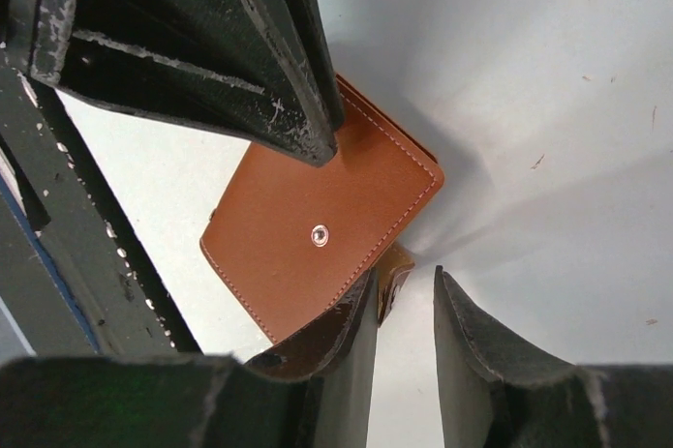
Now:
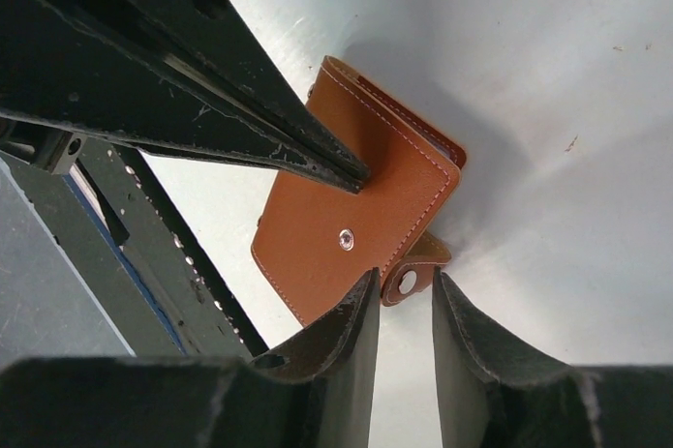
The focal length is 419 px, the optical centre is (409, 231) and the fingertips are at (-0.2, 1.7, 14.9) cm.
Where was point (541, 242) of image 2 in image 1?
[501, 257]
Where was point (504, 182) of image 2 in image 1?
[469, 195]
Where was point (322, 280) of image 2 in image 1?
[288, 278]
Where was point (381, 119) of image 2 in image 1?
[357, 110]
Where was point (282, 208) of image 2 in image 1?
[243, 200]
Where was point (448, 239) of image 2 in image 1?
[410, 247]
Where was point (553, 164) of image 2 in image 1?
[517, 182]
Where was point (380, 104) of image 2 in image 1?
[357, 97]
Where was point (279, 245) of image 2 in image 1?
[237, 239]
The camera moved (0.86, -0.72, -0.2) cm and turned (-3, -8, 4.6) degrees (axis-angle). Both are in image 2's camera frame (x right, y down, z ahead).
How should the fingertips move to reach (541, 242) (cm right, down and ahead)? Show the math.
Match in image 1: (501, 257)
Lens distortion: small
Corrected for the turn = (501, 257) rotated by (3, 8, -4.6) degrees = (565, 225)
Parallax in x = 565 − 541 = 24 px
Pixels from centre = 565 − 409 = 156 px
Depth = (focal length × move right − pixels from centre × move ahead) ÷ parallax = (419 × 0.86 − 156 × (-0.2)) ÷ 24 = (360.34 − (-31.2)) ÷ 24 = 391.54 ÷ 24 = 16.3 cm
Right of the camera = (x − centre x) × depth ÷ focal length = (541 − 409) × 16.3 ÷ 419 = 5.1 cm
Down from the camera = (y − centre y) × depth ÷ focal length = (242 − 231) × 16.3 ÷ 419 = 0.4 cm
From the fingertips = (right, down, depth) − fingertips = (5.1, 0.4, 16.3) − (-0.2, 1.7, 14.9) = (5.3, -1.3, 1.4) cm
Between the fingers? no
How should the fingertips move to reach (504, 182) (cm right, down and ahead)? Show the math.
Match in image 1: (469, 195)
Lens distortion: small
Corrected for the turn = (469, 195) rotated by (3, 8, -4.6) degrees = (527, 164)
Parallax in x = 527 − 504 = 23 px
Pixels from centre = 527 − 409 = 118 px
Depth = (focal length × move right − pixels from centre × move ahead) ÷ parallax = (419 × 0.86 − 118 × (-0.2)) ÷ 23 = (360.34 − (-23.6)) ÷ 23 = 383.94 ÷ 23 = 16.7 cm
Right of the camera = (x − centre x) × depth ÷ focal length = (504 − 409) × 16.7 ÷ 419 = 3.8 cm
Down from the camera = (y − centre y) × depth ÷ focal length = (182 − 231) × 16.7 ÷ 419 = -2.0 cm
From the fingertips = (right, down, depth) − fingertips = (3.8, -2.0, 16.7) − (-0.2, 1.7, 14.9) = (4.0, -3.7, 1.8) cm
Between the fingers? no
